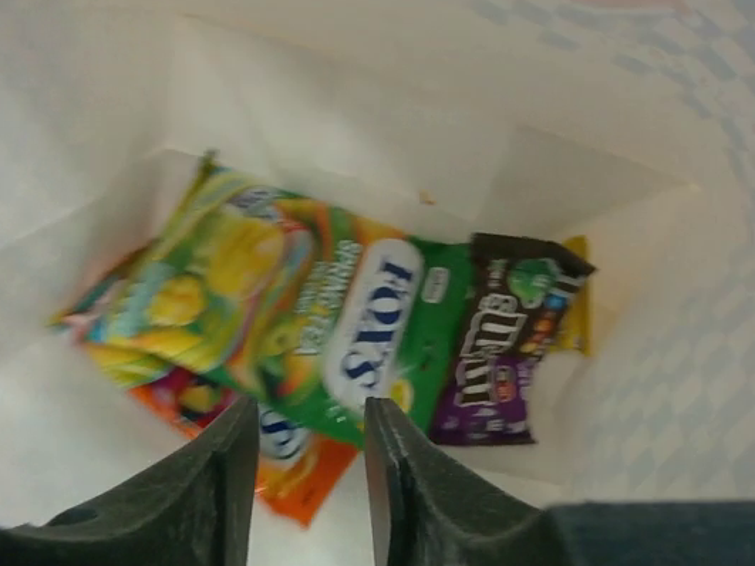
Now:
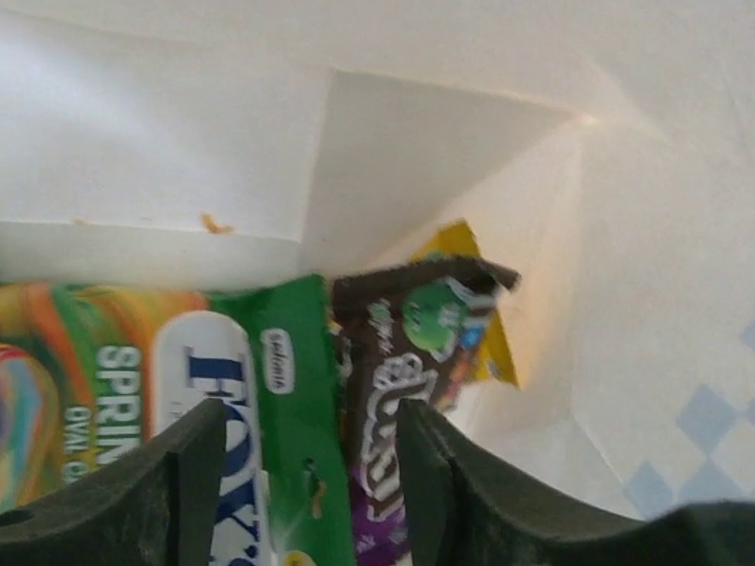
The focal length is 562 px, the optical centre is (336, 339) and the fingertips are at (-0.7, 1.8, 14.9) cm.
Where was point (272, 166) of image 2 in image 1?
[466, 171]
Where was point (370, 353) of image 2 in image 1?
[481, 286]
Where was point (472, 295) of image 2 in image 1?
[561, 273]
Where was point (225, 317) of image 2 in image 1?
[413, 249]
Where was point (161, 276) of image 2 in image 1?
[387, 217]
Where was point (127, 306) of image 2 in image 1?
[364, 225]
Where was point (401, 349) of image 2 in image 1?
[504, 290]
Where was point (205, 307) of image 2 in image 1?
[404, 240]
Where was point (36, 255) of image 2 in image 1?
[328, 188]
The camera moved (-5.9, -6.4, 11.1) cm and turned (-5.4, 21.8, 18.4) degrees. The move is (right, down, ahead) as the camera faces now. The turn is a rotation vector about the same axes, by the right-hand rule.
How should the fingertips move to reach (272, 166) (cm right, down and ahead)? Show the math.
Same point in image 1: (466, 171)
Lens distortion: small
With the camera's turn undone = (466, 171) rotated by (5.4, -21.8, -18.4) degrees = (182, 112)
Parallax in x = 182 - 272 = -90 px
Pixels from centre = 182 - 336 = -154 px
Depth = (focal length * move right - pixels from centre * move ahead) / parallax = (562 * (-5.9) - (-154) * 11.1) / (-90) = (-3315.8 - (-1709.4)) / (-90) = -1606.4 / (-90) = 17.8 cm
Right of the camera = (x - centre x) * depth / focal length = (272 - 336) * 17.8 / 562 = -2.0 cm
Down from the camera = (y - centre y) * depth / focal length = (166 - 339) * 17.8 / 562 = -5.5 cm
From the fingertips = (right, down, depth) - fingertips = (-2.0, -5.5, 17.8) - (-0.7, 1.8, 14.9) = (-1.3, -7.3, 2.9) cm
Between the fingers? no
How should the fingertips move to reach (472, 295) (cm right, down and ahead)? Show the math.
Same point in image 1: (561, 273)
Lens distortion: small
With the camera's turn undone = (561, 273) rotated by (5.4, -21.8, -18.4) degrees = (303, 193)
Parallax in x = 303 - 472 = -169 px
Pixels from centre = 303 - 336 = -33 px
Depth = (focal length * move right - pixels from centre * move ahead) / parallax = (562 * (-5.9) - (-33) * 11.1) / (-169) = (-3315.8 - (-366.3)) / (-169) = -2949.5 / (-169) = 17.5 cm
Right of the camera = (x - centre x) * depth / focal length = (472 - 336) * 17.5 / 562 = 4.2 cm
Down from the camera = (y - centre y) * depth / focal length = (295 - 339) * 17.5 / 562 = -1.4 cm
From the fingertips = (right, down, depth) - fingertips = (4.2, -1.4, 17.5) - (-0.7, 1.8, 14.9) = (4.9, -3.2, 2.6) cm
Between the fingers? no
